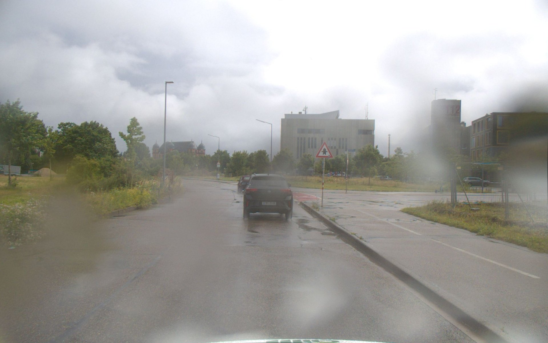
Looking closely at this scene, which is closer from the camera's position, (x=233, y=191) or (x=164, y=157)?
(x=233, y=191)

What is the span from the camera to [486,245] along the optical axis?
9766mm

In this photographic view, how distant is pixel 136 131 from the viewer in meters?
36.5

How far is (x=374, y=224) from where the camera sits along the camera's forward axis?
13587mm

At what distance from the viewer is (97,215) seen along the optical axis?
1563 cm

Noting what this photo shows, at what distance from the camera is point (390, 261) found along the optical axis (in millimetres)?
8148

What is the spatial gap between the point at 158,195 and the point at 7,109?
1092cm

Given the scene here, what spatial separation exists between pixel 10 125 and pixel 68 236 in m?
19.0

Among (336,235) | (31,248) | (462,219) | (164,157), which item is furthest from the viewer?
(164,157)

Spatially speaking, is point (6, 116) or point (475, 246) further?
point (6, 116)

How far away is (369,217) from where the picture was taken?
1624 centimetres

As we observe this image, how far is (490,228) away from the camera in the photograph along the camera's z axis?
1199 cm

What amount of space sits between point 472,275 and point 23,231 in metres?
9.07

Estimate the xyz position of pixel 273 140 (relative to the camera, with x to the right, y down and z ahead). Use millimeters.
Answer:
(-233, -1247, 21221)

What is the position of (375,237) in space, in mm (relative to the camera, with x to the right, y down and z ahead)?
(2298, 1567, 10957)

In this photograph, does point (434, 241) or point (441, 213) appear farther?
point (441, 213)

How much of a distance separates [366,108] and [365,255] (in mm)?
12655

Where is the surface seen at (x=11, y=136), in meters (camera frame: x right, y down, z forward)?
(-16.21, -1.88, 27.98)

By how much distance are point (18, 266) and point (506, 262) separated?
9.81m

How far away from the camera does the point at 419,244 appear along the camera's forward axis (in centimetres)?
988

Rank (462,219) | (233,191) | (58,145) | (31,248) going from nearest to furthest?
(31,248) → (462,219) → (233,191) → (58,145)

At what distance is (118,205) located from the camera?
18223mm

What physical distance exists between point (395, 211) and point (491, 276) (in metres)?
12.0
